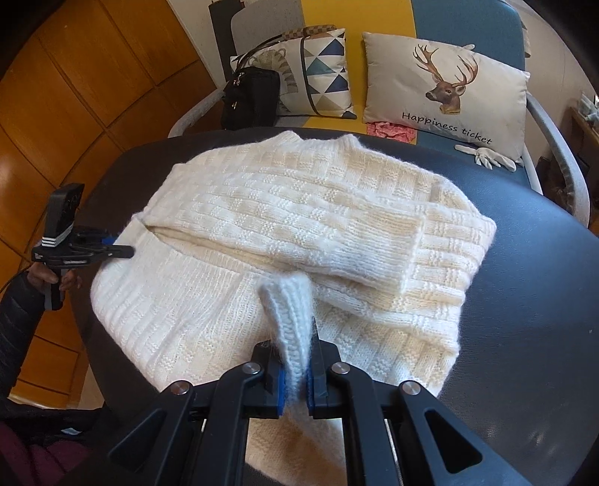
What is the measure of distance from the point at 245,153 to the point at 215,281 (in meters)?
0.202

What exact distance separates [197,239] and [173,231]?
0.049 meters

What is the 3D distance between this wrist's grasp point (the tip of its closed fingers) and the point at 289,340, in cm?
4.6

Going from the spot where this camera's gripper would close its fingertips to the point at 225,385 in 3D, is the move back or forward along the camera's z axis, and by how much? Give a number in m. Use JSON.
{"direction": "back", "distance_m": 0.063}

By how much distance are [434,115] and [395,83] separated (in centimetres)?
13.7

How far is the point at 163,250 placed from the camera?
0.845 ft

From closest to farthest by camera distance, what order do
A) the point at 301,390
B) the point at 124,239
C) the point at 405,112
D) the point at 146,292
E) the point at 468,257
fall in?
1. the point at 301,390
2. the point at 468,257
3. the point at 146,292
4. the point at 124,239
5. the point at 405,112

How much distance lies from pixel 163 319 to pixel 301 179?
211mm

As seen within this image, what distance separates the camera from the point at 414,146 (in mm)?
258

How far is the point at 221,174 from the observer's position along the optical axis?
11.51 inches

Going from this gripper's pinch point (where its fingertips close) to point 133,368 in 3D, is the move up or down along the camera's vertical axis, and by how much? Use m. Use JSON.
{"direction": "down", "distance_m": 0.090}

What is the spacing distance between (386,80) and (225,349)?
0.714m

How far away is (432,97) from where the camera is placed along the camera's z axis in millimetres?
416

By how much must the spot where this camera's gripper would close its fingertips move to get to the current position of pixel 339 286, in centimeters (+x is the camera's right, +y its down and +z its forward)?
(3.3, -1.6, 4.5)

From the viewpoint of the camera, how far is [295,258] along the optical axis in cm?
19.2

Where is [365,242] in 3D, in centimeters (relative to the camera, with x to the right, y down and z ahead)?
(5.8, -1.5, 18.5)

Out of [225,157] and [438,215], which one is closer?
[438,215]

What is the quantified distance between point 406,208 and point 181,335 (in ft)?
0.784

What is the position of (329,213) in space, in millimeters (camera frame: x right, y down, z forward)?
(33, -43, 211)

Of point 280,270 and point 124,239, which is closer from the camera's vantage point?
point 280,270

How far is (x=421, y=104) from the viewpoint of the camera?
451 mm

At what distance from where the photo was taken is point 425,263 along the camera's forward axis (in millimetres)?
159

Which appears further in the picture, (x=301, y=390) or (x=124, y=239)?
(x=124, y=239)

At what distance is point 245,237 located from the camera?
0.722 ft

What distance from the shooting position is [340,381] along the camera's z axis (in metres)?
0.068

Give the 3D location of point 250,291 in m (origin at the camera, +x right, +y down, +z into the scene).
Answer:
(-0.039, 0.028, 0.199)

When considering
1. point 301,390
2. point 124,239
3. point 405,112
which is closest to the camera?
point 301,390
